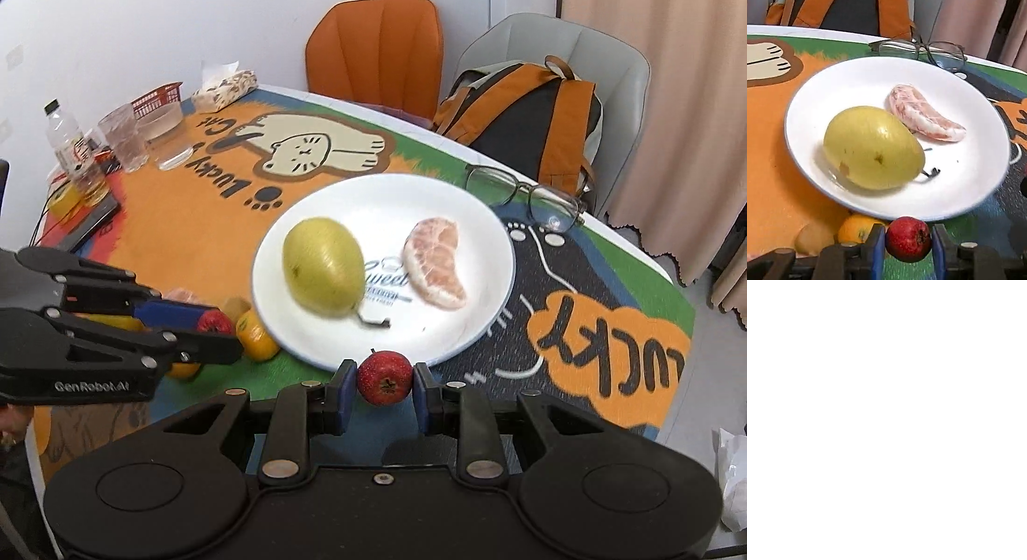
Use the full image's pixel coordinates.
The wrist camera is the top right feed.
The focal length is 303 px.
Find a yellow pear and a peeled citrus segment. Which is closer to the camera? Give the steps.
Yellow pear: at (872, 146), depth ≈ 21.5 cm
Peeled citrus segment: at (925, 118), depth ≈ 29.1 cm
Depths: 21.5 < 29.1
Answer: yellow pear
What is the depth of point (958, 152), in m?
0.298
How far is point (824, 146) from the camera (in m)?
0.223
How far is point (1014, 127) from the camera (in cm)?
35.8
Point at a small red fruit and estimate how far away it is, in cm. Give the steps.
Location: (908, 238)
Edge pixels: (908, 216), (908, 263)
Size in the image = 263 − 216 = 47 px
Physical size ≈ 2.4 cm
Distance = focal length × physical size ÷ size in the image = 303 × 2.4 ÷ 47 = 15.5 cm
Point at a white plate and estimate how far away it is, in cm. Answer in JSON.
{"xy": [966, 189], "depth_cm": 25.5}
